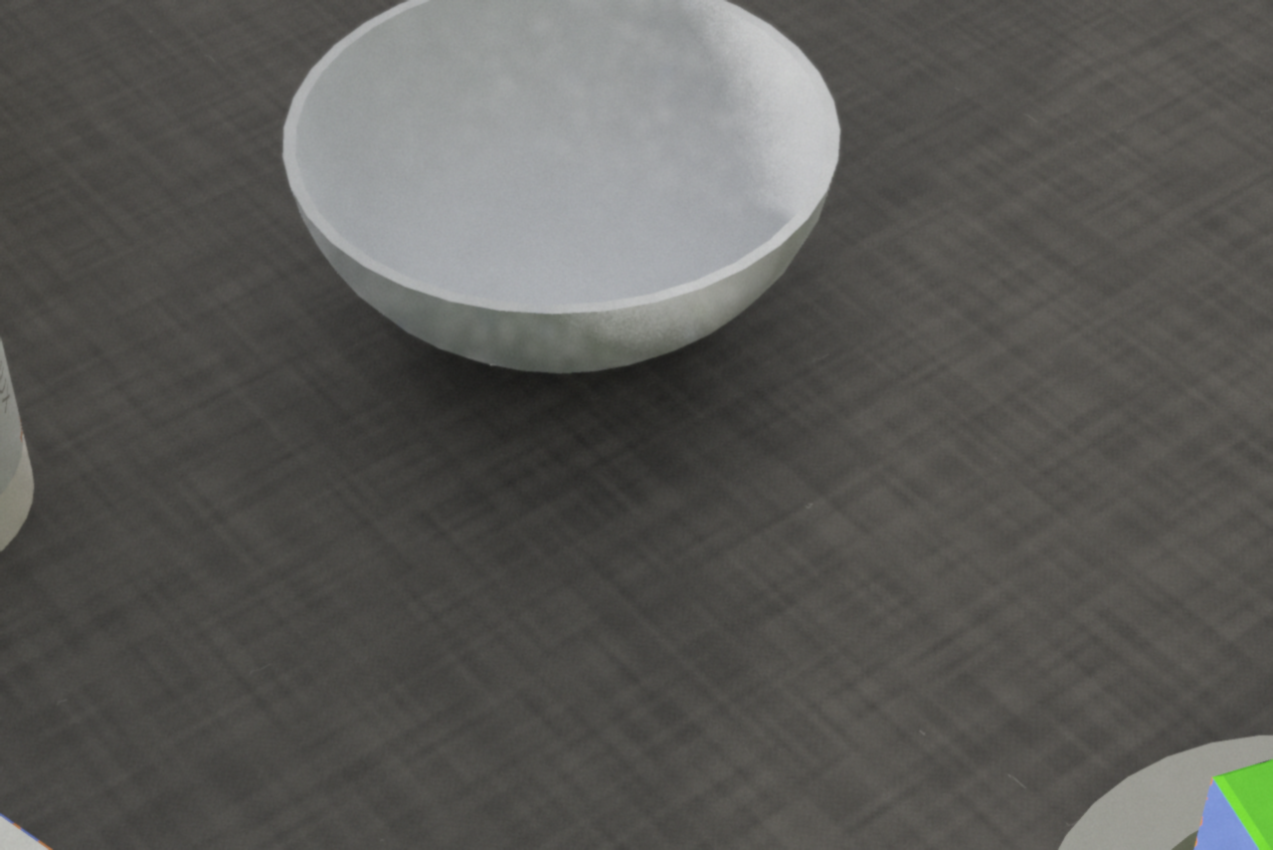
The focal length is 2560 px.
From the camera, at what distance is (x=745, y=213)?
0.655m

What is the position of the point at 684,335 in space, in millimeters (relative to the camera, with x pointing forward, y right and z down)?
(597, 11, -21)

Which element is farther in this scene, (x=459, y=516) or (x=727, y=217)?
(x=727, y=217)

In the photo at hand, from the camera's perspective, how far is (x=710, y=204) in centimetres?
66.4

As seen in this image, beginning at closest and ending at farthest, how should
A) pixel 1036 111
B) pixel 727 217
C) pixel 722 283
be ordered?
pixel 722 283, pixel 727 217, pixel 1036 111

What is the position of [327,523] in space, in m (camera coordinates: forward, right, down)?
(0.595, -0.072, 0.023)

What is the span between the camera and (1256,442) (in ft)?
2.012

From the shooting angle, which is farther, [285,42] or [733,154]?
[285,42]

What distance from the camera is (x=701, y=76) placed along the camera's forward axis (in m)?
0.671

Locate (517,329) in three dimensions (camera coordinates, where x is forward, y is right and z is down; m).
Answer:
(0.582, -0.027, -0.022)

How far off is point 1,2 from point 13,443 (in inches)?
8.30

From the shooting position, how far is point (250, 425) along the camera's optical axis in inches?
24.34

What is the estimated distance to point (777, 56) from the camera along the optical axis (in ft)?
2.136

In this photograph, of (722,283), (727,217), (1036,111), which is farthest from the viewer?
(1036,111)

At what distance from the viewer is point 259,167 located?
27.16 inches

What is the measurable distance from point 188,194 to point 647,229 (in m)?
0.124

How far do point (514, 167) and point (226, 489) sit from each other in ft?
0.426

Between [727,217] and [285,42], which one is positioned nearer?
[727,217]

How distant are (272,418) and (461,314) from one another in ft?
0.218

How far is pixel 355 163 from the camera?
65.3 cm

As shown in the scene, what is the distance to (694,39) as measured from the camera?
2.197ft

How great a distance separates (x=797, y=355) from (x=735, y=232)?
0.130 feet
